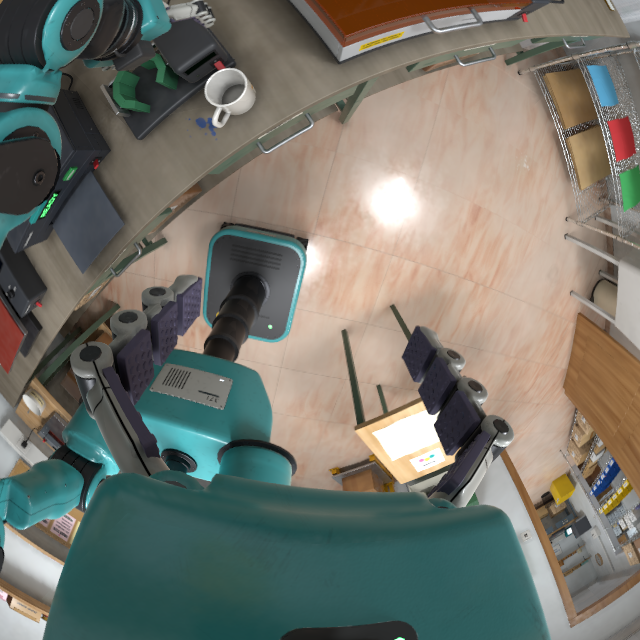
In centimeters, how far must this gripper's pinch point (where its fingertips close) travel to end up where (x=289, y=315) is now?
127.1

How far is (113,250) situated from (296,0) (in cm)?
71.5

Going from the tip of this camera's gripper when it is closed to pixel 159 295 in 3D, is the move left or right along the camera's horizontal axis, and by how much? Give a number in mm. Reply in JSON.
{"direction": "left", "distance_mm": 62}

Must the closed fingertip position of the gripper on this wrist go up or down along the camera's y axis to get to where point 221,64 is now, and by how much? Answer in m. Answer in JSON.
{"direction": "up", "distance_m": 0.486}

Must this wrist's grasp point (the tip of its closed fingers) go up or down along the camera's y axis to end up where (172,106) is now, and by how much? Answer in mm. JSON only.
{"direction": "up", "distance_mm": 443}

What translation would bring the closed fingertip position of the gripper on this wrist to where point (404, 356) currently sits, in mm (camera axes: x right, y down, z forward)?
(54, 21, 8)

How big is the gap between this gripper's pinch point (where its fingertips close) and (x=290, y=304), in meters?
1.243

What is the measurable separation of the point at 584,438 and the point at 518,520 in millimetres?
1646

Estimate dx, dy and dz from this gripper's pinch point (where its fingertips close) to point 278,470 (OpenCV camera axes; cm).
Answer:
(-7.2, 28.3, 33.1)

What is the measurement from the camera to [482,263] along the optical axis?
1.540 meters

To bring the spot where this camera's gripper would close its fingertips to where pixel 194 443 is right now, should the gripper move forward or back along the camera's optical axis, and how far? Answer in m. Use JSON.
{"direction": "forward", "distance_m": 0.359}

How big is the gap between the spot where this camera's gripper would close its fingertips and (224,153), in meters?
0.535

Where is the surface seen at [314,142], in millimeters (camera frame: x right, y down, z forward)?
(-27, -879, 1224)

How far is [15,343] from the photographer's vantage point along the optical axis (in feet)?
1.871

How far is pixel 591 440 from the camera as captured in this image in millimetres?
2200

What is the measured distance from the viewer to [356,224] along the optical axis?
1.434m

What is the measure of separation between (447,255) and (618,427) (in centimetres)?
211.6

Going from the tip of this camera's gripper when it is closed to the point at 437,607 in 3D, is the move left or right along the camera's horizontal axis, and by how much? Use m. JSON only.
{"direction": "right", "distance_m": 0.023}

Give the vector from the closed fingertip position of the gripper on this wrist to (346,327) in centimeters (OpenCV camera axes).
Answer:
(16.7, 4.6, 157.9)

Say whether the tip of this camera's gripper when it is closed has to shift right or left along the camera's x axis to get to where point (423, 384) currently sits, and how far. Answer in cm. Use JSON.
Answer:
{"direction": "right", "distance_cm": 5.7}
